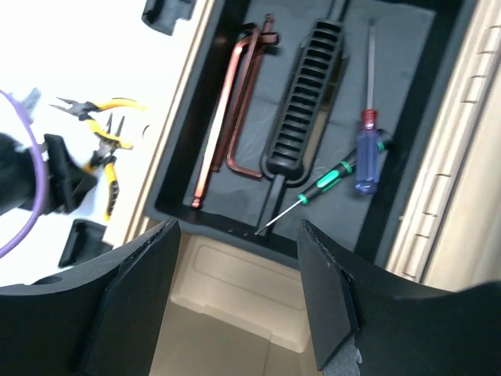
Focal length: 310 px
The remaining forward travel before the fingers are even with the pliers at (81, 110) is 0.298 m.
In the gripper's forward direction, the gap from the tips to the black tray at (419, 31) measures 0.213 m.
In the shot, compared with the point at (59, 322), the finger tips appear higher.
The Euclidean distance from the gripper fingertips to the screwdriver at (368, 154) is 0.159 m.
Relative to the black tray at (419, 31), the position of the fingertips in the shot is lower.
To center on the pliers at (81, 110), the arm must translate left.
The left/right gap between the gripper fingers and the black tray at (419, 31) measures 0.162 m to the right.
